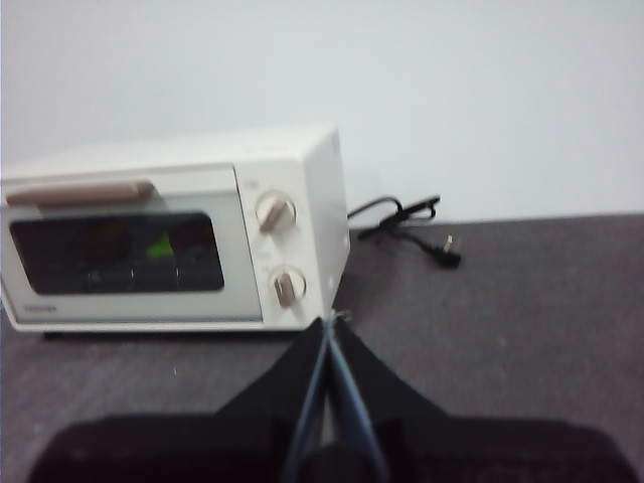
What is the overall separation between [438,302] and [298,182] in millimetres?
237

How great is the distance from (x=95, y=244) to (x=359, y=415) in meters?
0.449

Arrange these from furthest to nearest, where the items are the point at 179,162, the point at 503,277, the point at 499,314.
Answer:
1. the point at 503,277
2. the point at 499,314
3. the point at 179,162

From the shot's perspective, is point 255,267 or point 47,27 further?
point 47,27

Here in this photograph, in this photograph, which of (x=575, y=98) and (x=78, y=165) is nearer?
(x=78, y=165)

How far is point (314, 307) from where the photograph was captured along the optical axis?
44.2 centimetres

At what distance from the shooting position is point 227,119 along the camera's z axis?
753mm

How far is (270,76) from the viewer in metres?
0.720

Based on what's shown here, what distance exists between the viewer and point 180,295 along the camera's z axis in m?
0.465

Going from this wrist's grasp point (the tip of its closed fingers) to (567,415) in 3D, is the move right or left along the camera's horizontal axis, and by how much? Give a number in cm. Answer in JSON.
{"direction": "right", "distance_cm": 18.2}

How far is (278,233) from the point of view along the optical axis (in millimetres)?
415

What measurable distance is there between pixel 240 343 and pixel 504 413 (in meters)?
0.266

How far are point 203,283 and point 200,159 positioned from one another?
0.125 m

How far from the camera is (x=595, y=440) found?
0.056m

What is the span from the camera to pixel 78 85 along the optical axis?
766 mm

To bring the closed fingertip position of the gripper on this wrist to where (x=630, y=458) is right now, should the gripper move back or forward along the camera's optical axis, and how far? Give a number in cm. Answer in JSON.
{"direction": "forward", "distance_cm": 17.3}

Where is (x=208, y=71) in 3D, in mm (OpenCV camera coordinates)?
(-194, -269, 730)

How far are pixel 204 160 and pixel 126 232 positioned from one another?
0.389ft

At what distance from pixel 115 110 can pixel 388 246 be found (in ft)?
1.690

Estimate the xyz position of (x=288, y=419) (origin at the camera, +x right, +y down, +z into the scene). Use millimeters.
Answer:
(-7, 30, 75)

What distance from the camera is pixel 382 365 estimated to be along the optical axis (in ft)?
0.328

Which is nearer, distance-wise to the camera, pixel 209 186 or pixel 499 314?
pixel 209 186

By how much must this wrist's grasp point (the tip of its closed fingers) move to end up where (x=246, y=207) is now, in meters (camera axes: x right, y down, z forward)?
(-0.076, -0.055, 0.278)

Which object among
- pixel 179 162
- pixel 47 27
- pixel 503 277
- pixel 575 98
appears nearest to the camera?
pixel 179 162

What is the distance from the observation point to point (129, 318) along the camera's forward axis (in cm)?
48.7

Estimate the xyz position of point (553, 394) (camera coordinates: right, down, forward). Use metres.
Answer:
(0.182, 0.126, 0.371)

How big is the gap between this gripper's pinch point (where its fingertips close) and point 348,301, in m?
0.421
